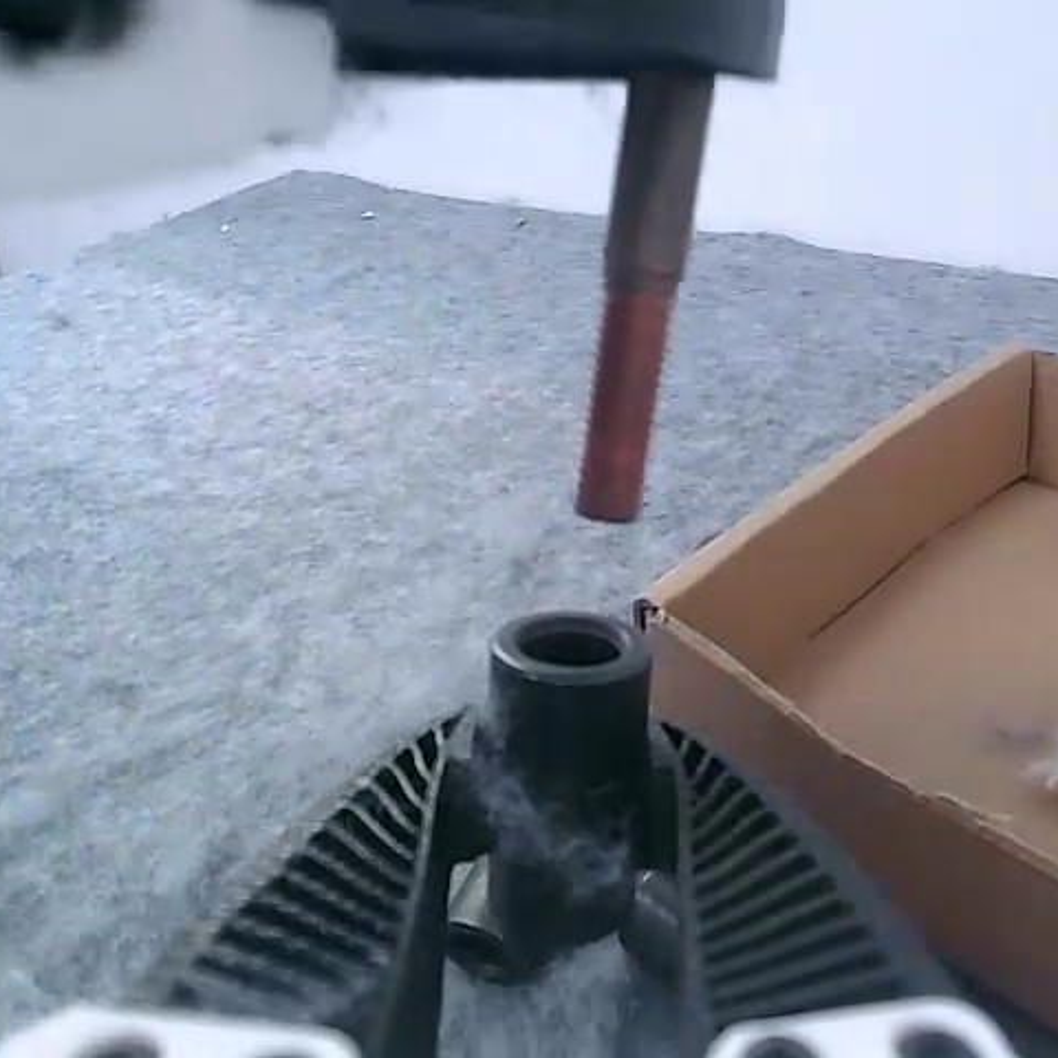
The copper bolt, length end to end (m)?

0.049 metres

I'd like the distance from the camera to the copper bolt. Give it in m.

0.101 metres

